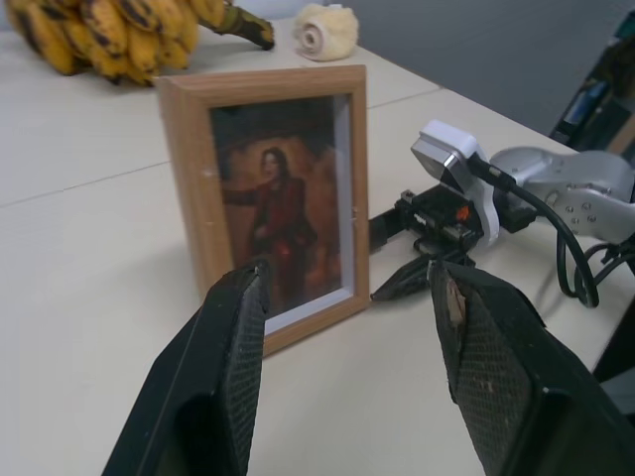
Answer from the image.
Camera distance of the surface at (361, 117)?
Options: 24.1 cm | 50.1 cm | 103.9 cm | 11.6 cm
24.1 cm
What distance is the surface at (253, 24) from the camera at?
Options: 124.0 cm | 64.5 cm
64.5 cm
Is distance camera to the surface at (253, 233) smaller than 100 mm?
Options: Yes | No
No
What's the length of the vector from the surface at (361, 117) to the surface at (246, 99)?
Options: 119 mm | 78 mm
78 mm
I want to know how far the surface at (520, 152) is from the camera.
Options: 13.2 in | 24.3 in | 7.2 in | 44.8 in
13.2 in
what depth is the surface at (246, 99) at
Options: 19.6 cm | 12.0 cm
19.6 cm
